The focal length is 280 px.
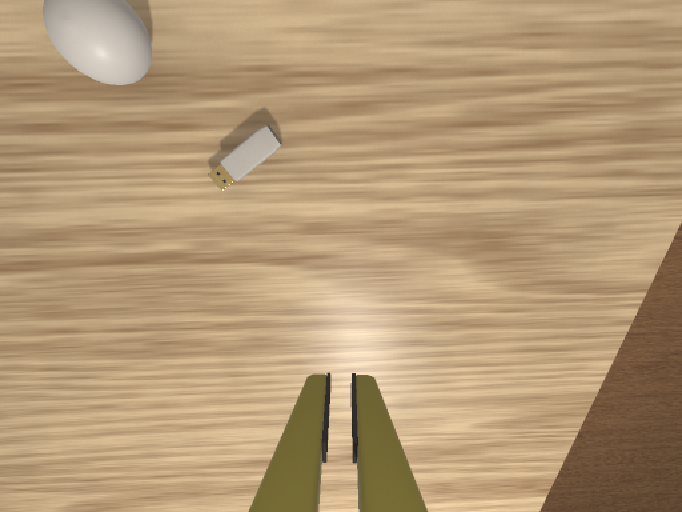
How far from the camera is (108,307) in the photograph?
216 millimetres

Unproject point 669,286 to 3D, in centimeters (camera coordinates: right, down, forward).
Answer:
(120.5, 11.0, 103.9)

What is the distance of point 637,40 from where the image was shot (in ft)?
0.515

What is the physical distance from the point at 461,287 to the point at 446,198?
7.3cm

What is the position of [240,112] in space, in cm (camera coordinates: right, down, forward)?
(-5.9, -8.3, 16.5)

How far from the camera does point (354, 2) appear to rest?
0.479 ft

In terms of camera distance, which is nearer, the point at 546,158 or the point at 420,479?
the point at 546,158

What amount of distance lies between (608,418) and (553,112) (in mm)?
1832

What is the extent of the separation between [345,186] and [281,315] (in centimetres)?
11.2

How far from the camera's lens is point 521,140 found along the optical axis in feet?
0.579

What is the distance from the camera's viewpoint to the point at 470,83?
0.163 m

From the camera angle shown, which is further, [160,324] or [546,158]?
[160,324]

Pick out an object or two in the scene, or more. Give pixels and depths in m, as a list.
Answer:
- ball (100, 39): 0.120 m
- USB stick (245, 156): 0.165 m

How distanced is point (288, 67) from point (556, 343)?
11.59 inches

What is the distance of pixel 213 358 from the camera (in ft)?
0.786

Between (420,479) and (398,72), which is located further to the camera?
(420,479)

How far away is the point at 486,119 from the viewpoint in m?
0.171

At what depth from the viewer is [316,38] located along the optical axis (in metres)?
0.152
